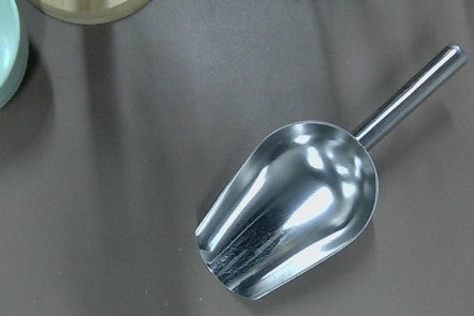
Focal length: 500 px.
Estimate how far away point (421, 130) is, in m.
0.39
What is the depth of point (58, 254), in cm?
39.9
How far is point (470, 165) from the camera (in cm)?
38.9
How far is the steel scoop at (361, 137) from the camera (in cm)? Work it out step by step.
Real size: about 23.7 cm
Endpoints: (219, 280), (454, 45)
Size in the image = sqrt((454 - 219)^2 + (280 - 45)^2) = 332 px
Distance = focal length * real size / size in the image = 500 * 23.7 / 332 = 35.7 cm
